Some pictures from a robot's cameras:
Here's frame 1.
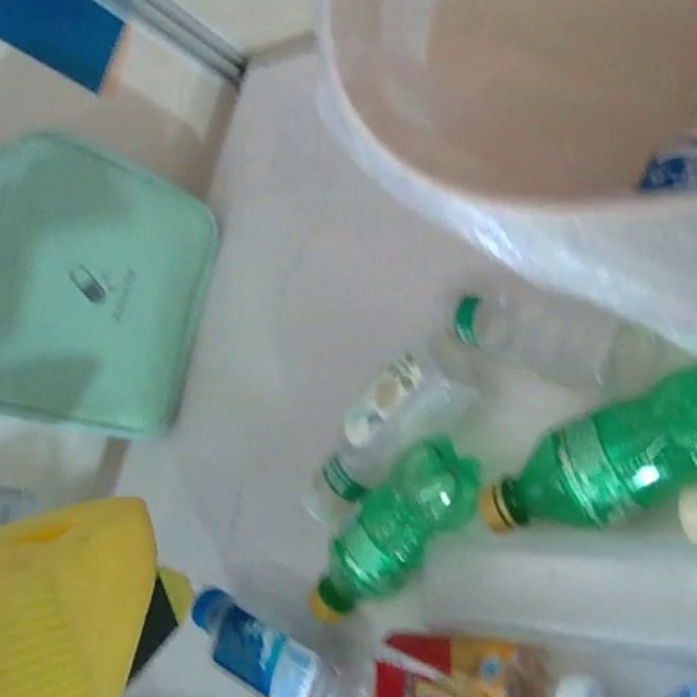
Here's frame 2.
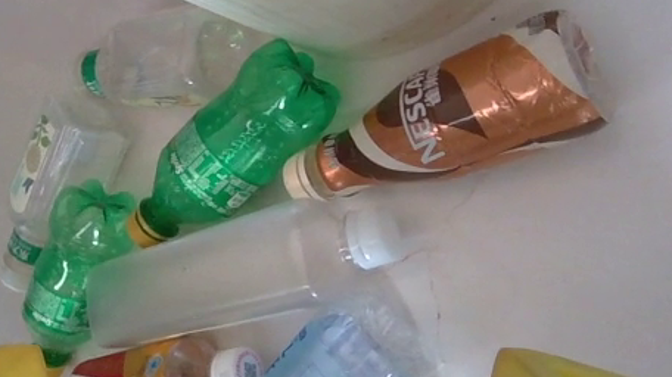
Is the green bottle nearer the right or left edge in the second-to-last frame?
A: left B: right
B
